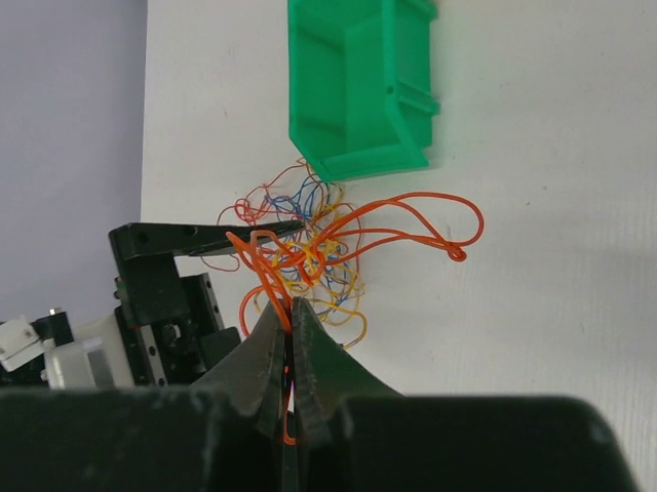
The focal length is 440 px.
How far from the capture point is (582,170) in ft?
1.13

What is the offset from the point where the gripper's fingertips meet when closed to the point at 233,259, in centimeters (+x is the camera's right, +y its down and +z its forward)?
(-12.2, 0.1, 46.8)

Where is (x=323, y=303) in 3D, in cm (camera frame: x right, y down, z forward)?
(-0.8, 6.6, 51.2)

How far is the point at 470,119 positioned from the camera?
0.40 meters

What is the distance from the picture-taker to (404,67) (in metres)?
0.37

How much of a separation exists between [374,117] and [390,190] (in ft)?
0.26

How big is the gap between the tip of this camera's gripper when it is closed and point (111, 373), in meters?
0.14

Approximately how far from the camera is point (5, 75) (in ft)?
2.20

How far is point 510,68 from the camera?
37.7cm

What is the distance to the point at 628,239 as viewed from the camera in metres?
0.33

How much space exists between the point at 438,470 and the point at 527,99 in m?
0.40

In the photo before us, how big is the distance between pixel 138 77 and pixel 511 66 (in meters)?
0.70

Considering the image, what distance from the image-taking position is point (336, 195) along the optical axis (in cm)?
49.8

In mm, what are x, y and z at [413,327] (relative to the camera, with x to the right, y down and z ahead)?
(80, 79, 438)

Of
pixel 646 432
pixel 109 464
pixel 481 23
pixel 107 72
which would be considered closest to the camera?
pixel 109 464

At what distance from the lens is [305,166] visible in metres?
0.53

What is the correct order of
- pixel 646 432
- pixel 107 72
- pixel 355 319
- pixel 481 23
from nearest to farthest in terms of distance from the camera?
1. pixel 646 432
2. pixel 481 23
3. pixel 355 319
4. pixel 107 72

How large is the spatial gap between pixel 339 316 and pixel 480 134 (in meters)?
0.24

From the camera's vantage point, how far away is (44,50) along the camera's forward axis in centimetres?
70.4

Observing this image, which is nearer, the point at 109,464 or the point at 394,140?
the point at 109,464

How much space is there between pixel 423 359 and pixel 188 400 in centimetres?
42.3

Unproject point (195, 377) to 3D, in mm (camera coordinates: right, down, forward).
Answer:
(-88, 86, 284)

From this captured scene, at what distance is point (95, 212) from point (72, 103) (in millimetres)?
198

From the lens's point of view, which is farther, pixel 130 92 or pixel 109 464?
pixel 130 92

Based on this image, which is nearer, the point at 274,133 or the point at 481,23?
the point at 481,23

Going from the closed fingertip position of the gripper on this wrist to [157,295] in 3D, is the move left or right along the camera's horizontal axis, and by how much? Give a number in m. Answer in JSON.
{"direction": "left", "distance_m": 0.091}

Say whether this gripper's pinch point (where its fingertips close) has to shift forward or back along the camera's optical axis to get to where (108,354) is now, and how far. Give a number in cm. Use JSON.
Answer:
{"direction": "forward", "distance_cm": 8.2}
